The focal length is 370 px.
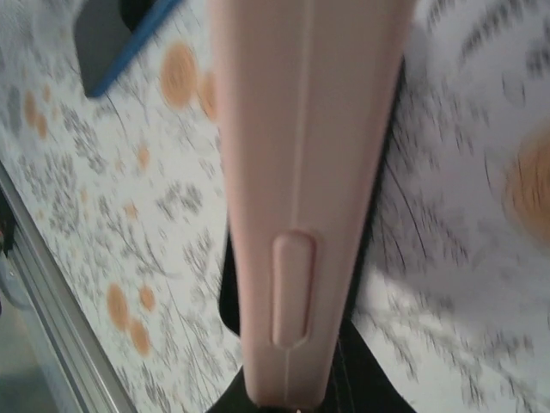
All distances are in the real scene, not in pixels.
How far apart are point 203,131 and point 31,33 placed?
314mm

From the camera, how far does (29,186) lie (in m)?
0.460

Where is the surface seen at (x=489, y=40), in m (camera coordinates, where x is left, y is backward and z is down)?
(-0.070, -0.115, -0.054)

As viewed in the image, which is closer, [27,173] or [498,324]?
[498,324]

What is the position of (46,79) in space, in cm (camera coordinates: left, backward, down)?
(22.9, -38.9, -12.8)

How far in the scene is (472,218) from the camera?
123 millimetres

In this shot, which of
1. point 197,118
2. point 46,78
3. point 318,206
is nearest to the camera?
point 318,206

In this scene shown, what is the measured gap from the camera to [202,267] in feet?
0.769

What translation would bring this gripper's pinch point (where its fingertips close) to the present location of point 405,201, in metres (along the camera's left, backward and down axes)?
(-0.041, -0.045, -0.037)

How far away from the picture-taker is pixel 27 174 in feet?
1.516

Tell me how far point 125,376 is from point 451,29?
348mm

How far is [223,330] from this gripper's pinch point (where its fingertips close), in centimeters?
14.4

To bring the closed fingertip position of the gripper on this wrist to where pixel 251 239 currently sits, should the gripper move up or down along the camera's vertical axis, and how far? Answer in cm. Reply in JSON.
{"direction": "up", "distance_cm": 3.0}

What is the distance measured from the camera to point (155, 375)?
0.290m

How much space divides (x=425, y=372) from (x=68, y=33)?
1.265ft

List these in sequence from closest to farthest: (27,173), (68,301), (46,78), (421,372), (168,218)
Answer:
1. (421,372)
2. (168,218)
3. (46,78)
4. (68,301)
5. (27,173)

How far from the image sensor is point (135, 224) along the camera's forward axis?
0.289m

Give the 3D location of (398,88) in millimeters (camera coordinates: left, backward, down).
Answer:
(-47, -137, -45)

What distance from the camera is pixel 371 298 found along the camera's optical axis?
0.153 meters

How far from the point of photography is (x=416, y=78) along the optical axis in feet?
0.433

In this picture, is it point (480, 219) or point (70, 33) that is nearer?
point (480, 219)

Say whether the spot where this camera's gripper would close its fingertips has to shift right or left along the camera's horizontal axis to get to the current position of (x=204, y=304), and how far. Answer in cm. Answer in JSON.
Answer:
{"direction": "left", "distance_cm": 5.4}

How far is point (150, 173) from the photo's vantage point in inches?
10.49

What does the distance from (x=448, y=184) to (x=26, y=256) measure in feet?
1.717

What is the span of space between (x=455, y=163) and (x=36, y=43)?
0.441 metres

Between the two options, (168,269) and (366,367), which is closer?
(366,367)

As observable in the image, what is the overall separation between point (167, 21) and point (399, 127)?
17.5 cm
